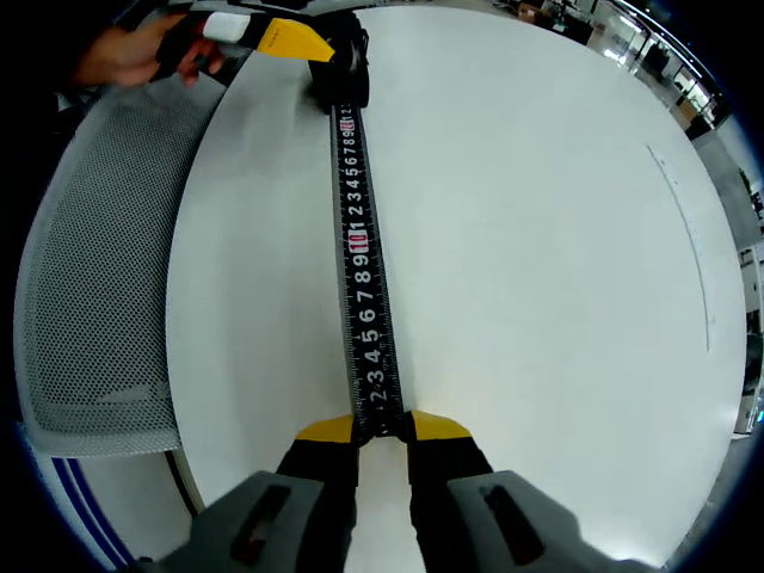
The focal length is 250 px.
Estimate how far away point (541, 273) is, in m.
0.13
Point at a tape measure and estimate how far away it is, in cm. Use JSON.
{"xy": [367, 322], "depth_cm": 11.4}
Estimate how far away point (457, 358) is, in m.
0.12
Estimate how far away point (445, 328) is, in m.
0.13
